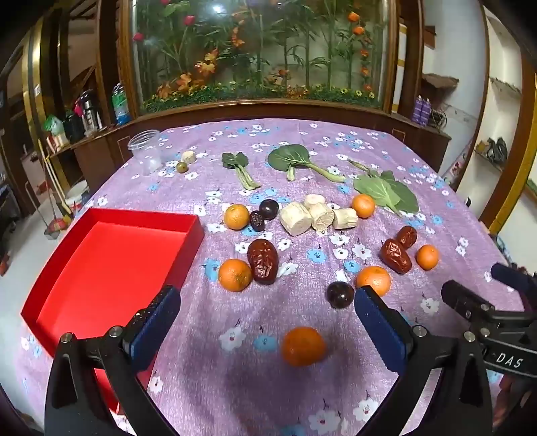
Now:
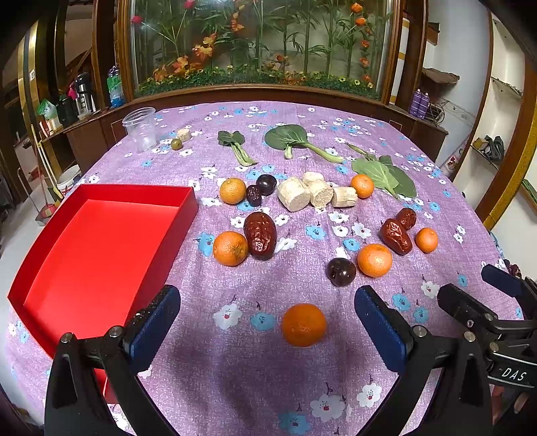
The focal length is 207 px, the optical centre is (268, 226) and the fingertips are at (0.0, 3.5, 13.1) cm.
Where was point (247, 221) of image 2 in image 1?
[250, 249]
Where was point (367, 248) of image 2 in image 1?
[366, 271]
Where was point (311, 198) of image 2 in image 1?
[312, 222]
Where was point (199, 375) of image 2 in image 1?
[206, 391]
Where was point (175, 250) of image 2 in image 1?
[182, 275]
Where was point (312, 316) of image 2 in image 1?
[311, 338]
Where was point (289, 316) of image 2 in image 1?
[290, 339]
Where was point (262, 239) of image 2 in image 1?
[264, 266]
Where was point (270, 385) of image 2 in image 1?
[272, 401]
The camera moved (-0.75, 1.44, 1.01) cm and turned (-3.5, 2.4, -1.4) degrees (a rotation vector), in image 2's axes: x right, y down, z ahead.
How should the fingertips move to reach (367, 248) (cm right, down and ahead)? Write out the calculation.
Match in image 1: (366, 271)
Lens distortion: noticeable, but triangulation still works here
With the camera's turn undone = (366, 271) rotated by (3.5, -2.4, 1.4) degrees = (354, 259)
Disparity in x = 354 - 367 = -13 px
Pixels from centre = 354 - 268 = 86 px
Depth = (focal length * move right - pixels from centre * move ahead) / disparity = (207 * (-0.75) - 86 * 1.01) / (-13) = (-155.25 - 86.86) / (-13) = -242.11 / (-13) = 18.6 cm
Right of the camera ~ 9.8 cm
Down from the camera ~ 2.2 cm
From the fingertips = (right, down, depth) - fingertips = (9.8, 2.2, 18.6) - (0.0, 3.5, 13.1) = (9.8, -1.3, 5.5) cm
Is that point where the fingertips would close? no
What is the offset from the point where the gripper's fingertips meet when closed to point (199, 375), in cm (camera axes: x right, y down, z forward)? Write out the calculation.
Match in image 1: (206, 391)
Lens distortion: too large to triangulate
Depth ~ 12.0 cm
Right of the camera ~ -5.2 cm
Down from the camera ~ 11.3 cm
From the fingertips = (right, down, depth) - fingertips = (-5.2, 11.3, 12.0) - (0.0, 3.5, 13.1) = (-5.2, 7.8, -1.1) cm
Is that point where the fingertips would close? no
